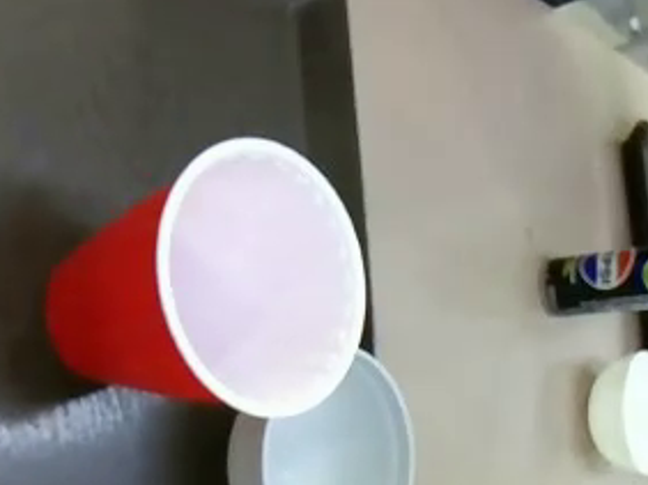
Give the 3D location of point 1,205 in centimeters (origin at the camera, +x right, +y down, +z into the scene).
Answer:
(-14.1, -1.9, 34.9)

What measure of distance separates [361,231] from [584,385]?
0.363m

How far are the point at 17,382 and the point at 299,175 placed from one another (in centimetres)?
15.1

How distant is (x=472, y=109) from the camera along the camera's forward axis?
0.662 m

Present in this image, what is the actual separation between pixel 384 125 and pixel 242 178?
0.275m

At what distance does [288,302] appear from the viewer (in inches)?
13.29

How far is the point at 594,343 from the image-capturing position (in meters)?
0.770

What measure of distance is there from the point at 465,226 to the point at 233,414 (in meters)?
0.274

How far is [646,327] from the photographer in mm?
875

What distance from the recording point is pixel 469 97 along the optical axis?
665 mm

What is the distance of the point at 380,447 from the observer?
0.438m

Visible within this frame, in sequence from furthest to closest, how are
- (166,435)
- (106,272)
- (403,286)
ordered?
(403,286) → (166,435) → (106,272)

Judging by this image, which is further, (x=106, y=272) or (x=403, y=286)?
(x=403, y=286)

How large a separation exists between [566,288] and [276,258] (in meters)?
0.405

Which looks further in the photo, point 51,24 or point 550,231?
point 550,231

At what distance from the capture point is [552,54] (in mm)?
798

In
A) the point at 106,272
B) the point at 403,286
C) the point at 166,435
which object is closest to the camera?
the point at 106,272

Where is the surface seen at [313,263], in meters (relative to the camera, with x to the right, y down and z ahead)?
(-0.004, 0.008, 0.333)

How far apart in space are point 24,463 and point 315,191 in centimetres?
17.0

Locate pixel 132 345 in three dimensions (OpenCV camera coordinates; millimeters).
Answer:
(-69, 36, 294)

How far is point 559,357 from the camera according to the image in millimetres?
712

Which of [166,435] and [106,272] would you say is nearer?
[106,272]

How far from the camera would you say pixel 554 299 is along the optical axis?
0.705m
